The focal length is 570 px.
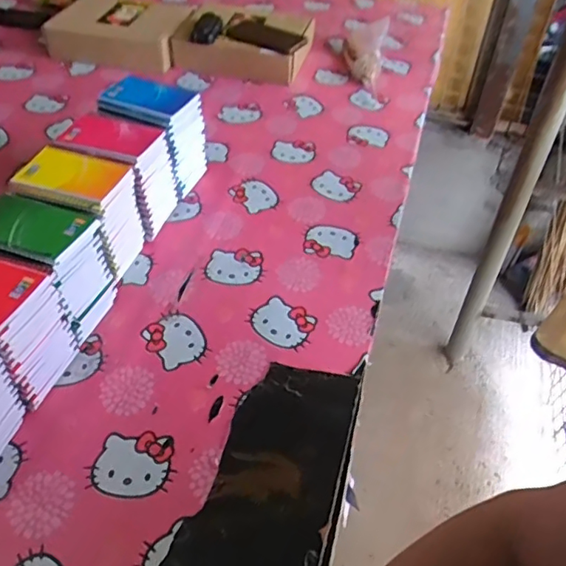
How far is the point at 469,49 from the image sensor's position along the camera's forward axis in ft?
7.262

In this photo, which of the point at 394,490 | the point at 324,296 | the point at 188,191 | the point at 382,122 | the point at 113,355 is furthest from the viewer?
the point at 394,490

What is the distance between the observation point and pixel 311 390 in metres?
0.685

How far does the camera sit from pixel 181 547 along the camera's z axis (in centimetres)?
54.4

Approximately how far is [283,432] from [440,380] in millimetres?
1350

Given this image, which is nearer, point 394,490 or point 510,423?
point 394,490

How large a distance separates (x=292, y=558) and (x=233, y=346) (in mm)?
266

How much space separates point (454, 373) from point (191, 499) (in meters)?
1.484

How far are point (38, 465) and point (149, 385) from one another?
0.476 ft

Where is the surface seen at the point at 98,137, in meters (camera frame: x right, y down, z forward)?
(-0.263, -0.207, 0.808)

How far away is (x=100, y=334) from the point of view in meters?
0.726

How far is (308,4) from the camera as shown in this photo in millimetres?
1563

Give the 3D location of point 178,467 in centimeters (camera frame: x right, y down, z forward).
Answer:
(-11.2, 19.7, 60.4)

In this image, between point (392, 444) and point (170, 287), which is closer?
point (170, 287)

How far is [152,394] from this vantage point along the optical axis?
0.669m

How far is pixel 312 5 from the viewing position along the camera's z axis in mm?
1555

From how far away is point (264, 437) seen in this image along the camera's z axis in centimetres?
63.5

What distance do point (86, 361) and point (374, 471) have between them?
1.170 meters

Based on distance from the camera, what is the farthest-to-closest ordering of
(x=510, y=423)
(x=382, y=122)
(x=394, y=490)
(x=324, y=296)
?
(x=510, y=423), (x=394, y=490), (x=382, y=122), (x=324, y=296)

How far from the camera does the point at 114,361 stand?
0.698 m

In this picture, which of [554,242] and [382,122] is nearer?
[382,122]

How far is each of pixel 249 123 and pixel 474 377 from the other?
1205mm

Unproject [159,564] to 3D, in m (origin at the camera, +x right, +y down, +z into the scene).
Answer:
(-0.116, 0.265, 0.533)
